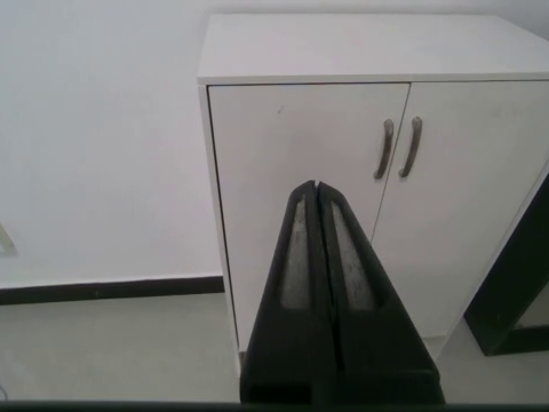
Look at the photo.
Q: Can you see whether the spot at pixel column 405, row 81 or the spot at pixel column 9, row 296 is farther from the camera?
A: spot at pixel column 9, row 296
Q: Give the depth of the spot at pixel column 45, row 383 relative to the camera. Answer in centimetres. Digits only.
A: 99.1
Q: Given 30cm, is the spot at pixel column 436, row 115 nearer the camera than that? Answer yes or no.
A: No.
